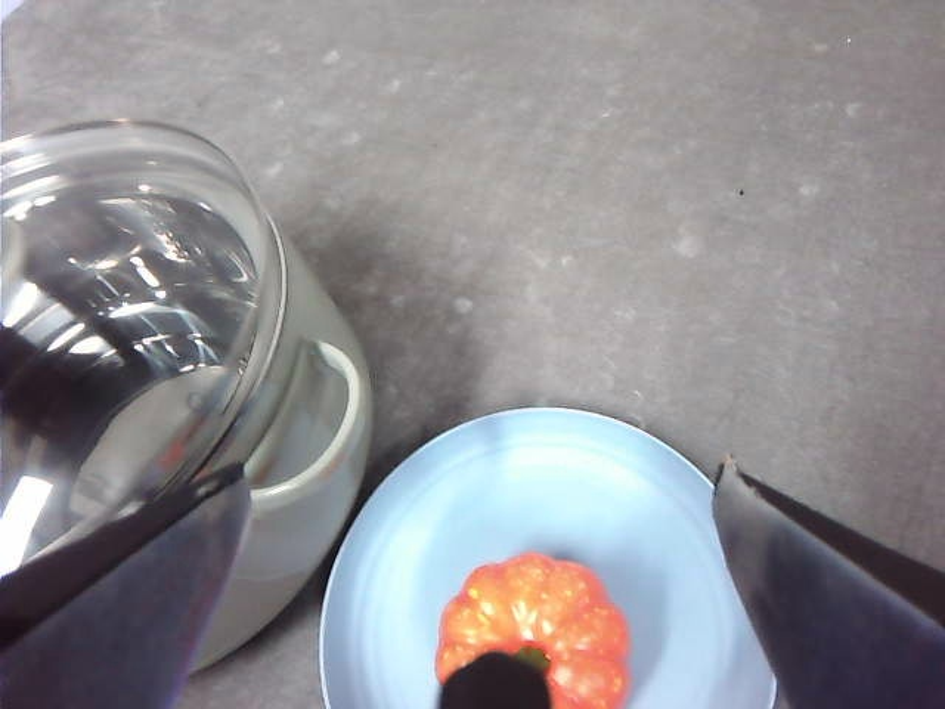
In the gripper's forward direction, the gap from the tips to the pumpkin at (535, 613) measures 0.092 m.
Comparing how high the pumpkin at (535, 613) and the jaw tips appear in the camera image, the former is lower.
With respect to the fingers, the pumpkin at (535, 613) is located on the right.
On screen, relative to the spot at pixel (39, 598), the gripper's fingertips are higher.
